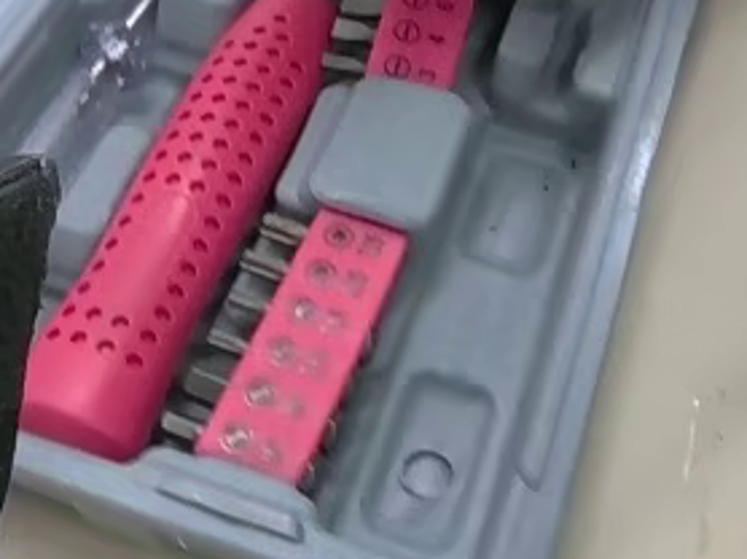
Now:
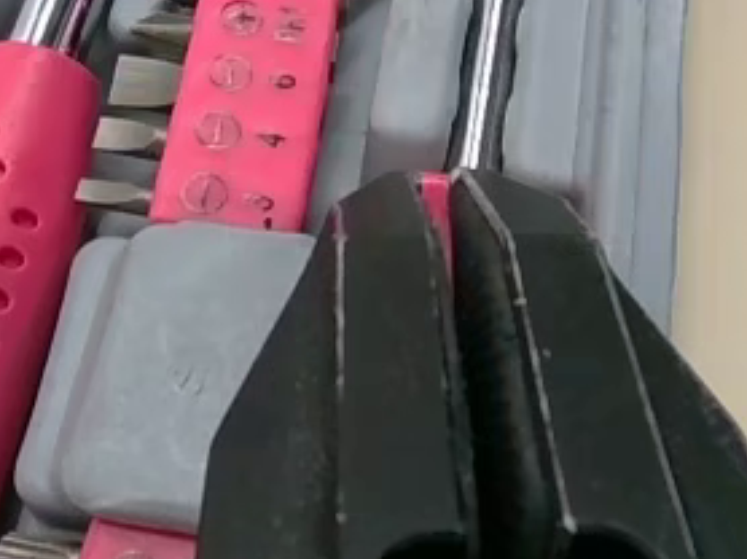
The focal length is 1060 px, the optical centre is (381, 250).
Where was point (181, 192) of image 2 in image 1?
[383, 61]
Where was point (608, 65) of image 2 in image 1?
[641, 43]
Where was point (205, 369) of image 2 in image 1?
[395, 139]
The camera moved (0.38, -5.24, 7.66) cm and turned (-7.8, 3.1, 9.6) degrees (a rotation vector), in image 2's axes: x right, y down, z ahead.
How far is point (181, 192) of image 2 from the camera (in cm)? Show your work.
In image 1: (383, 61)
Lens distortion: small
Corrected for the turn = (383, 61) rotated by (7.8, -3.1, -9.6) degrees = (280, -85)
Disparity in y = -85 - 192 = -277 px
Pixels from centre = -85 - 250 = -335 px
Depth = (focal length × move down - pixels from centre × move ahead) / disparity = (1060 × (-5.24) - (-335) × 7.66) / (-277) = (-5554.4 - (-2566.1)) / (-277) = -2988.3 / (-277) = 10.8 cm
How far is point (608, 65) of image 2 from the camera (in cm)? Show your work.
In image 1: (641, 43)
Lens distortion: small
Corrected for the turn = (641, 43) rotated by (7.8, -3.1, -9.6) degrees = (539, -146)
Disparity in y = -146 - 65 = -211 px
Pixels from centre = -146 - 250 = -396 px
Depth = (focal length × move down - pixels from centre × move ahead) / disparity = (1060 × (-5.24) - (-396) × 7.66) / (-211) = (-5554.4 - (-3033.36)) / (-211) = -2521.04 / (-211) = 11.9 cm
